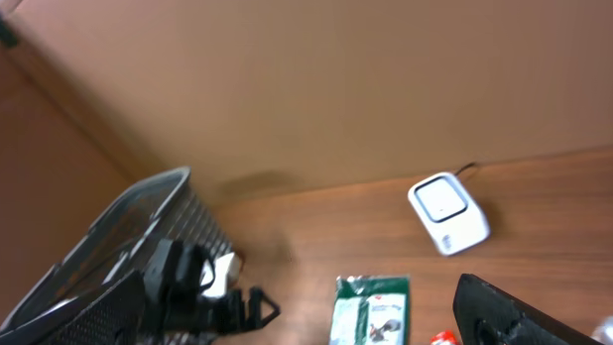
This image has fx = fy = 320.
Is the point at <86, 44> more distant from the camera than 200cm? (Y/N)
N
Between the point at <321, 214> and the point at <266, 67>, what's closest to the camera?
point at <266, 67>
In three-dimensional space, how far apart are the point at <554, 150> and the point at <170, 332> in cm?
73.4
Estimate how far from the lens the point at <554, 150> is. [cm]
62.8
